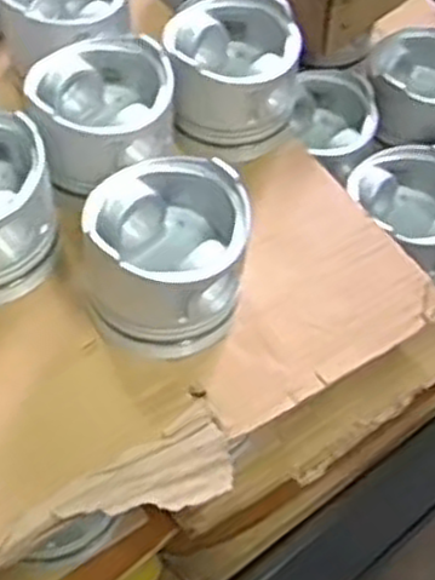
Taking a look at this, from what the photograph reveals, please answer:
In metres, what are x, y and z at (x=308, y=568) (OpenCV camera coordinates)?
(0.143, 0.434, 1.423)

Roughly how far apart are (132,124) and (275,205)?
12.3 cm

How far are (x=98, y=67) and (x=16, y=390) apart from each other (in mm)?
258

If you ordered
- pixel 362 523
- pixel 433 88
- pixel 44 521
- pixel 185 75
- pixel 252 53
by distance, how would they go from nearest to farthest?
pixel 44 521, pixel 185 75, pixel 252 53, pixel 433 88, pixel 362 523

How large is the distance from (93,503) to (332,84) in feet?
1.43

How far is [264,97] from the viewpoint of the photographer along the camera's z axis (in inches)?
26.30

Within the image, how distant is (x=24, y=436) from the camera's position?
55.8 cm

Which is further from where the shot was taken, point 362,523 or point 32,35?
point 362,523

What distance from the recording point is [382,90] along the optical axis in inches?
30.58

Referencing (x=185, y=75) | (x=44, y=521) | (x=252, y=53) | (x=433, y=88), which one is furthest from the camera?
(x=433, y=88)

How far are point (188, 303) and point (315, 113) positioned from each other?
0.33m

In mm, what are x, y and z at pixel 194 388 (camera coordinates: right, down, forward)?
(-15, 63, 581)

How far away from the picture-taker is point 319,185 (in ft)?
2.25

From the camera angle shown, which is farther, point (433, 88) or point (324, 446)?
point (433, 88)

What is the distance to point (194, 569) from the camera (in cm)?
82.5

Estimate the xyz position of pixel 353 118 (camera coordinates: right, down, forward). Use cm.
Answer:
(12.7, -16.0, 82.4)

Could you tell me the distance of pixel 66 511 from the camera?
52.8 centimetres

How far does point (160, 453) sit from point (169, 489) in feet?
0.07

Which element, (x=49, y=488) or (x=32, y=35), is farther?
(x=32, y=35)

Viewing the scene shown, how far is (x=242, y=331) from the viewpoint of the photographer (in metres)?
0.61

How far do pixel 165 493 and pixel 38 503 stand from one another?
0.07 meters

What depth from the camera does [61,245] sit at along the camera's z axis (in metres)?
0.65

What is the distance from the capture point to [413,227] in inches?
30.42
